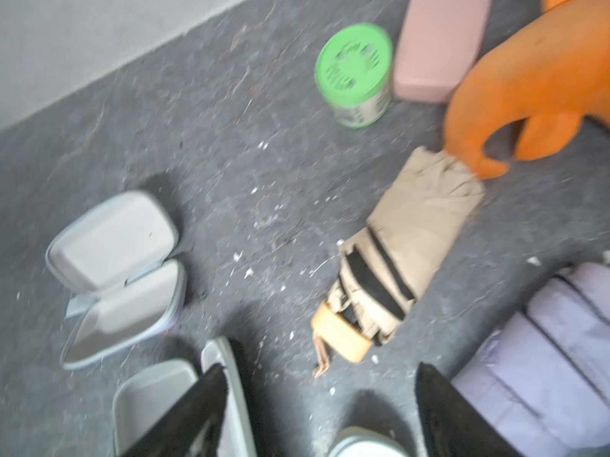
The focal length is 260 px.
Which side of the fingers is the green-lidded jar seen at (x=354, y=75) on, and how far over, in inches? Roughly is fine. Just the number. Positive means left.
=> -1
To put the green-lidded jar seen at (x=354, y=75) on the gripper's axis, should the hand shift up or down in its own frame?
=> up
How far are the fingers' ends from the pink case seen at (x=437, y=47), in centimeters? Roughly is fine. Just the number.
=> 25
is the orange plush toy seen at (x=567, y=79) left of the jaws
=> no
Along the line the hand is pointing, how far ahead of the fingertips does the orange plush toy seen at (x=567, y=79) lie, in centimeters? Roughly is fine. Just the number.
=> 13
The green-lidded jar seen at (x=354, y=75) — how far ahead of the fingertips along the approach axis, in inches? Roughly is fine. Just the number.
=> 8
